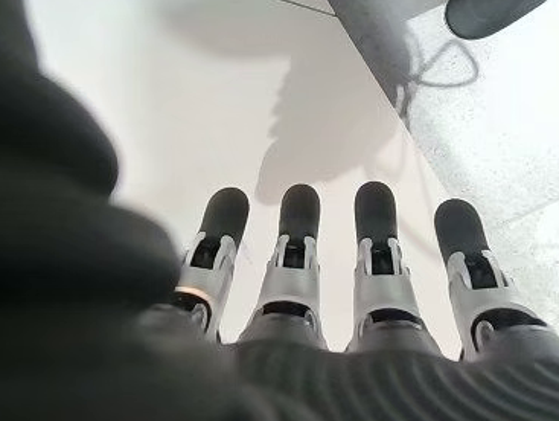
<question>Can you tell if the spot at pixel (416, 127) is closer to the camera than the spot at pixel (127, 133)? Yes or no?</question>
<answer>No.</answer>
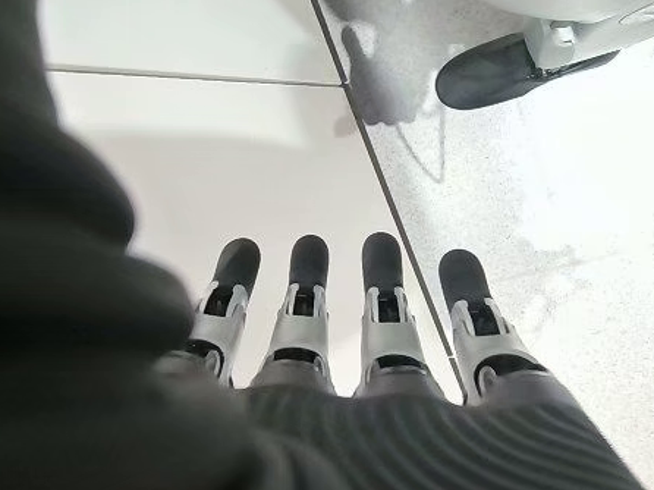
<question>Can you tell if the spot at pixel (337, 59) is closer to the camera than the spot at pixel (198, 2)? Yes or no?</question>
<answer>No.</answer>
